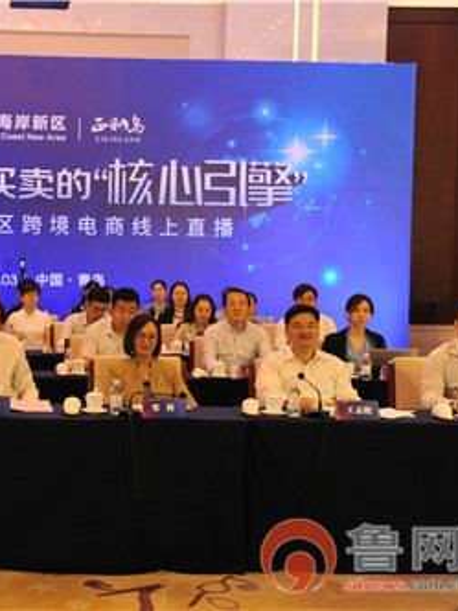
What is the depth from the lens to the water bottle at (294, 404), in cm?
562.5
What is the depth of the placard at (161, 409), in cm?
561.0
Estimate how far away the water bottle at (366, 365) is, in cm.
749.0
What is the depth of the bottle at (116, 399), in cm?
561.2
